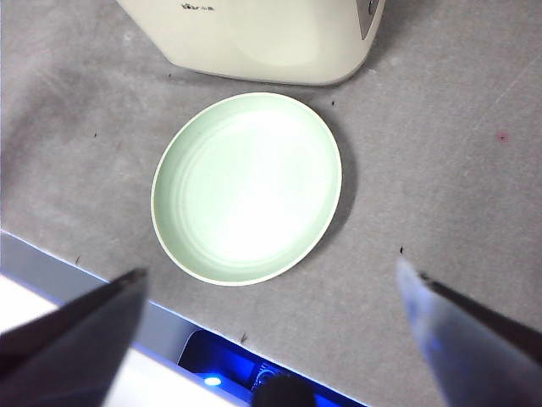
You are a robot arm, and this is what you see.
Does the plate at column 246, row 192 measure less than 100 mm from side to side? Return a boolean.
false

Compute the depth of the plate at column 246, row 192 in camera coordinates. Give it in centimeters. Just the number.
39

